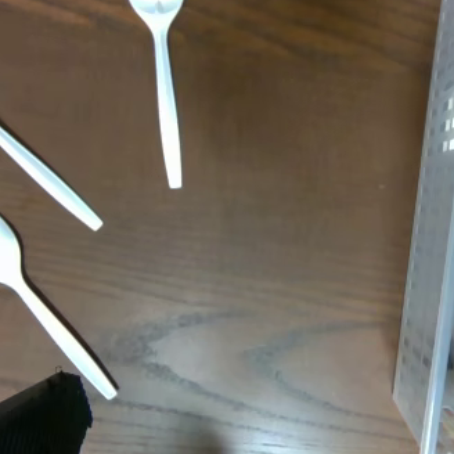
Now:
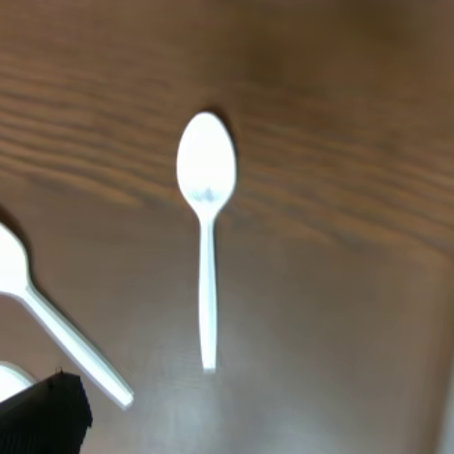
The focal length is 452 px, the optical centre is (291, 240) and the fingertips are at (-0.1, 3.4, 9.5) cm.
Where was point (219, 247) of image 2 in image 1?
[174, 64]
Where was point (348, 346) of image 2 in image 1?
[309, 158]
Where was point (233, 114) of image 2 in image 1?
out of view
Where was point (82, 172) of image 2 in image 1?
out of view
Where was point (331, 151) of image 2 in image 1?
out of view
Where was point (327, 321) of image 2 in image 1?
[287, 134]
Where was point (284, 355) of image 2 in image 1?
[248, 168]
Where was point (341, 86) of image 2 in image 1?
out of view
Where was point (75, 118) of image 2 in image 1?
out of view
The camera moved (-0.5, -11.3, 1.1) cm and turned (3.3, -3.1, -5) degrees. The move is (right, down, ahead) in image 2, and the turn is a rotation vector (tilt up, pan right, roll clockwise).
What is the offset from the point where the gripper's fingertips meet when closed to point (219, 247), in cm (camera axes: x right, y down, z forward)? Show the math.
Same point in image 1: (174, 64)
Lens distortion: small
With the camera's turn undone = (174, 64) rotated by (-3.3, 3.1, 5) degrees = (216, 87)
Disparity in y = 87 - 247 = -160 px
Pixels from centre = 87 - 240 = -153 px
Depth = (focal length · move down - pixels from centre · move ahead) / disparity = (452 · (-11.3) - (-153) · 1.1) / (-160) = (-5107.6 - (-168.3)) / (-160) = -4939.3 / (-160) = 30.9 cm
Right of the camera = (x - centre x) · depth / focal length = (219 - 291) · 30.9 / 452 = -4.9 cm
Down from the camera = (y - centre y) · depth / focal length = (247 - 240) · 30.9 / 452 = 0.5 cm
Offset = (right, down, depth) - fingertips = (-4.9, 0.5, 30.9) - (-0.1, 3.4, 9.5) = (-4.8, -2.9, 21.4) cm
Would the fingertips close on that exact spot? no
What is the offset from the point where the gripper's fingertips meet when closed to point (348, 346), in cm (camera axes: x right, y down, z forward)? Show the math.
Same point in image 1: (309, 158)
Lens distortion: small
With the camera's turn undone = (309, 158) rotated by (-3.3, 3.1, 5) degrees = (339, 187)
Disparity in y = 187 - 346 = -159 px
Pixels from centre = 187 - 240 = -53 px
Depth = (focal length · move down - pixels from centre · move ahead) / disparity = (452 · (-11.3) - (-53) · 1.1) / (-159) = (-5107.6 - (-58.3)) / (-159) = -5049.3 / (-159) = 31.8 cm
Right of the camera = (x - centre x) · depth / focal length = (348 - 291) · 31.8 / 452 = 4.0 cm
Down from the camera = (y - centre y) · depth / focal length = (346 - 240) · 31.8 / 452 = 7.5 cm
Offset = (right, down, depth) - fingertips = (4.0, 7.5, 31.8) - (-0.1, 3.4, 9.5) = (4.1, 4.1, 22.3) cm
Would the fingertips close on that exact spot? no
